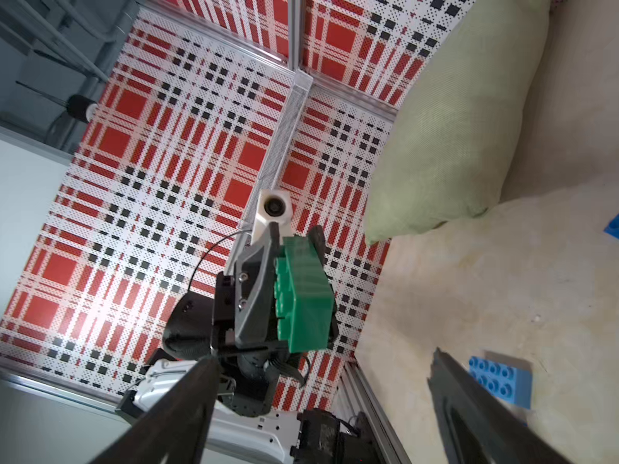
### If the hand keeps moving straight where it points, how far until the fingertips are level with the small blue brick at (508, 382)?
About 0.113 m.

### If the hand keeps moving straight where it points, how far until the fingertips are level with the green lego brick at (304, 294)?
About 0.044 m.

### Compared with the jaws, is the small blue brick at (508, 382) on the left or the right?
For the small blue brick at (508, 382), it's right.

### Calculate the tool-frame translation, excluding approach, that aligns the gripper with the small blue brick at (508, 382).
You'd move 0.192 m right and 0.166 m down.

